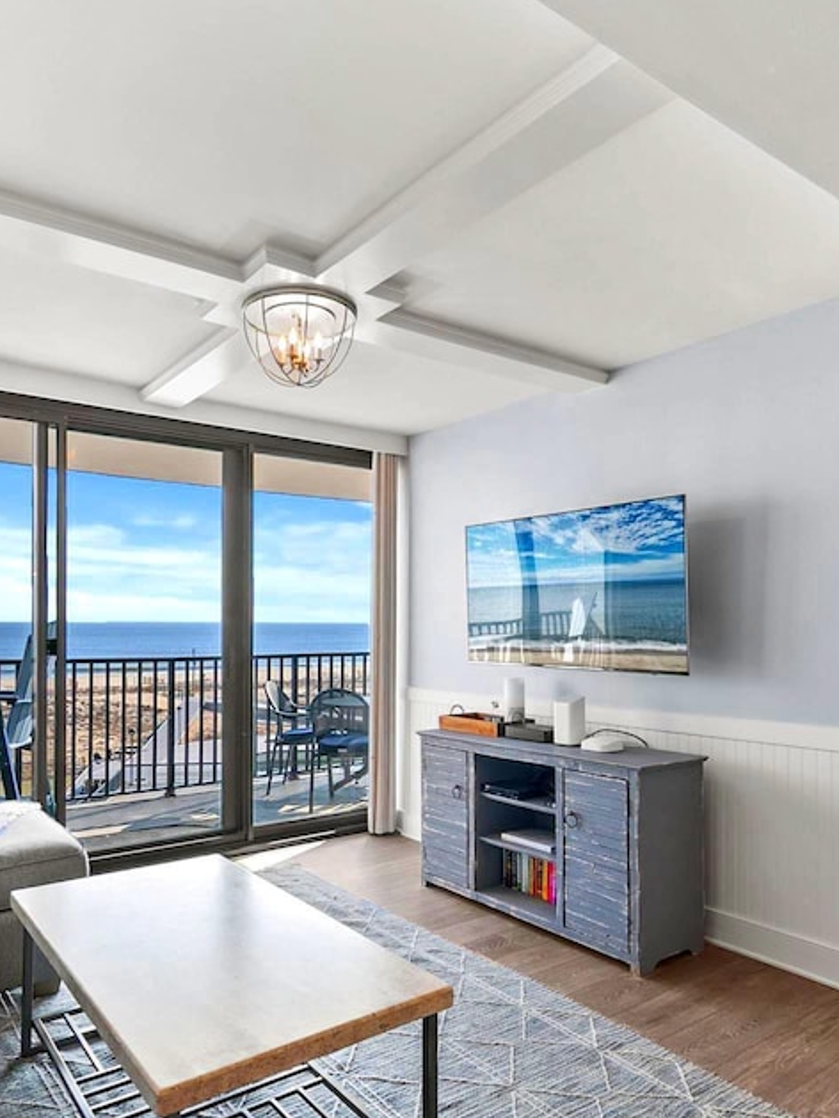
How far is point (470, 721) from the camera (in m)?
3.852
